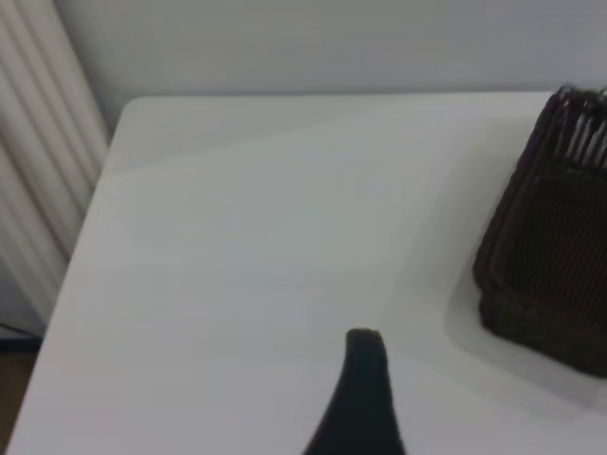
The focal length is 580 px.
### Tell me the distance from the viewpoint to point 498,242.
Approximately 0.526 metres.

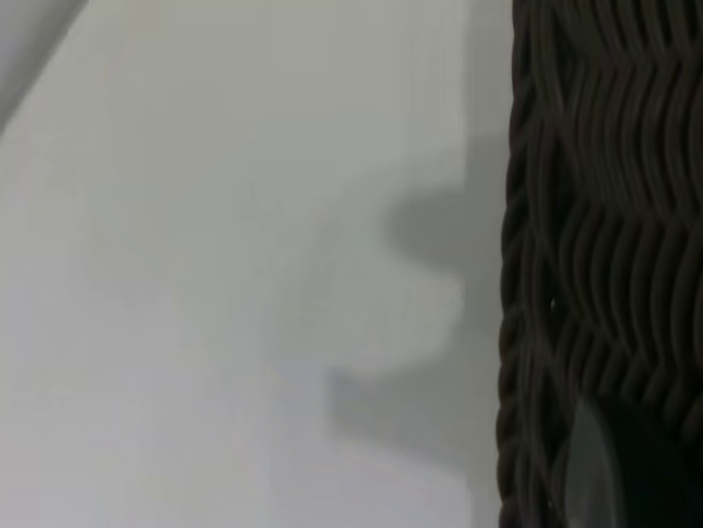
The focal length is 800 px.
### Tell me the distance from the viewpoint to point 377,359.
Approximately 0.328 metres.

